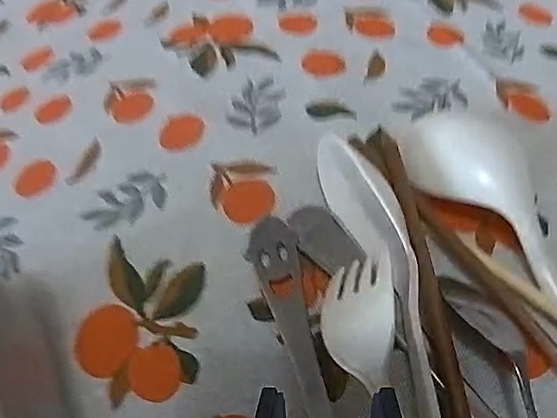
Prompt: Once the picture is rotated 180 degrees, which would have the larger top-origin y pixel value, the white plastic spoon @ <366, 193> or the white plastic fork @ <358, 316>? Format: JSON
Response: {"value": "the white plastic spoon"}

Prompt: Looking from the bottom of the picture upward, is the white plastic fork @ <358, 316> seen later than the white plastic spoon @ <366, 193>? Format: JSON
Response: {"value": "no"}

